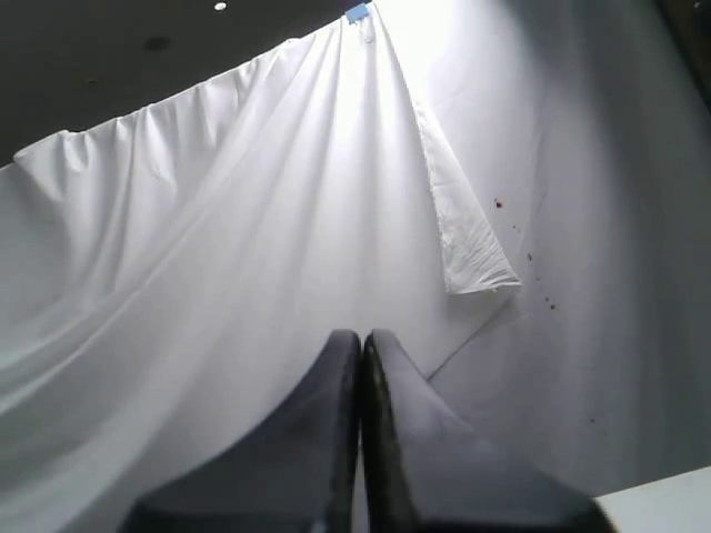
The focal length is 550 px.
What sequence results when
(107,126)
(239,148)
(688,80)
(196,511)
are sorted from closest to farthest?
(196,511) < (688,80) < (239,148) < (107,126)

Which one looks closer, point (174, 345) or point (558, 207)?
point (558, 207)

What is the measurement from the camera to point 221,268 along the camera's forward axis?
1275mm

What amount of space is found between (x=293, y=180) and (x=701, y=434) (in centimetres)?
99.9

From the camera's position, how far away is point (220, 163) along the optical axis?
4.127 ft

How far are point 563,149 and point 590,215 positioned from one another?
0.150 m

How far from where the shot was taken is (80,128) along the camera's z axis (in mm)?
1406

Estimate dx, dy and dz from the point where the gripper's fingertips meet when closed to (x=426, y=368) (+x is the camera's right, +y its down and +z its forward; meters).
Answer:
(0.154, 0.238, 1.081)

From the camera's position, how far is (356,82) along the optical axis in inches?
47.40

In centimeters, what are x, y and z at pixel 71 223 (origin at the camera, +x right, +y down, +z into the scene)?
(-68.7, -5.0, 133.8)

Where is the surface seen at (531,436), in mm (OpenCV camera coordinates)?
(376, 410, 1174)

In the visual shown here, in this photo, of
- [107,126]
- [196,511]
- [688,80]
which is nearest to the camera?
[196,511]

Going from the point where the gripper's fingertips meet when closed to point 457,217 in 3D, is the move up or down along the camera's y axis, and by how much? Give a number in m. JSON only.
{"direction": "up", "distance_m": 0.092}

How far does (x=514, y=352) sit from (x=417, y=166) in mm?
452

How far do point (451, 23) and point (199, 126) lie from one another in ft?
2.004

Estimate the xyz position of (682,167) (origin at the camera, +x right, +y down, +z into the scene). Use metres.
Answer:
(0.655, -0.155, 1.106)

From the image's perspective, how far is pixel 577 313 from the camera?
115.3 cm

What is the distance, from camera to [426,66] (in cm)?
118.3

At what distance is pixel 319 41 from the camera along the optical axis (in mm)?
1215

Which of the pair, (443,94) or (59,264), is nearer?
(443,94)

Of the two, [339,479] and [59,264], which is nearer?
[339,479]

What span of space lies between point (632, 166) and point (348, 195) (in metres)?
0.591

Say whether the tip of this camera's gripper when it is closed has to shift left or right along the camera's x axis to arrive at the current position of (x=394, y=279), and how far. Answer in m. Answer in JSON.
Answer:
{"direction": "right", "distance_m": 0.086}

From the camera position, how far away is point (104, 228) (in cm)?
133.0

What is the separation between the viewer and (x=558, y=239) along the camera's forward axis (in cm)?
115.7

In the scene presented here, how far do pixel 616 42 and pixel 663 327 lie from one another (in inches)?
22.97

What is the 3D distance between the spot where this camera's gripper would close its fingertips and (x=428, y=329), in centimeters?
109.8
